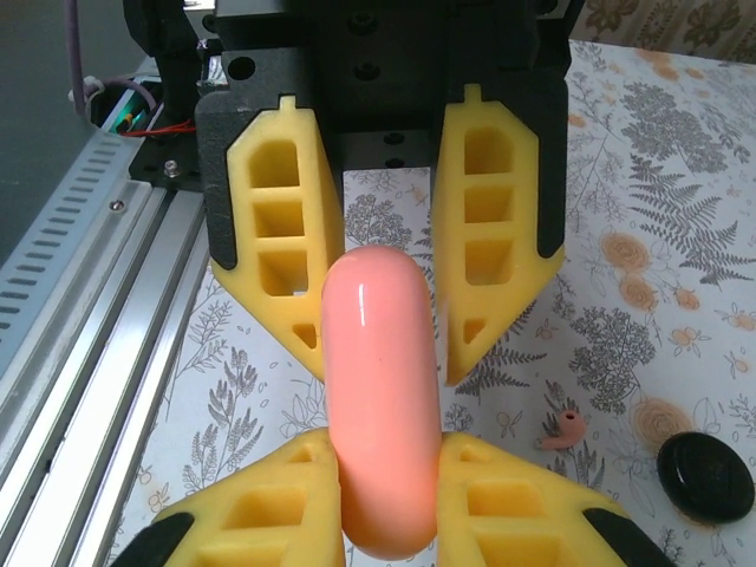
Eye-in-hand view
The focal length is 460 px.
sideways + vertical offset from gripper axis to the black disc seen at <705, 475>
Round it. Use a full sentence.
Aligning the claw with the black disc seen at <705, 475> in the end effector's frame takes 18 cm right and 13 cm down.

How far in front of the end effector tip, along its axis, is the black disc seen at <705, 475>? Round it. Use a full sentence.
The axial distance from the jaws to the black disc seen at <705, 475> is 11 cm.

